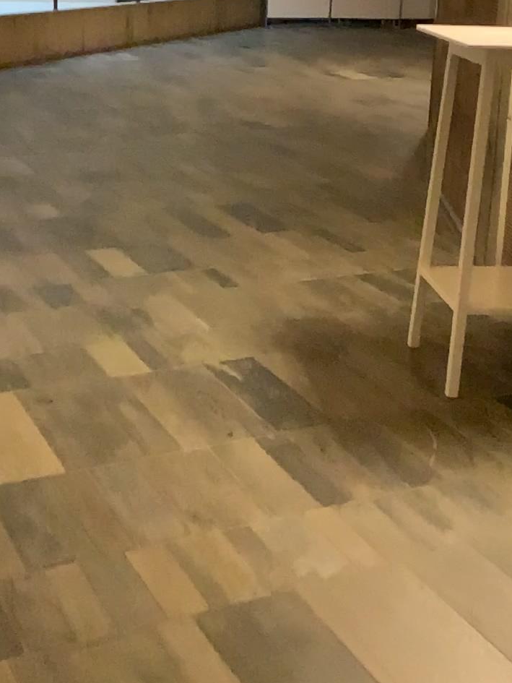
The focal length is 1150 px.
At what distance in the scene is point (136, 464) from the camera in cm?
333

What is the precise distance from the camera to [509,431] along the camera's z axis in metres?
3.62

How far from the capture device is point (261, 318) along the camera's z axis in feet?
14.8

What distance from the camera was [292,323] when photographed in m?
4.46

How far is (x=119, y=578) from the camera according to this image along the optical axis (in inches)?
109

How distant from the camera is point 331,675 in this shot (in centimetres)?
246

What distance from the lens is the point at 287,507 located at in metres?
3.13

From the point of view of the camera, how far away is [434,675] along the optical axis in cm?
247
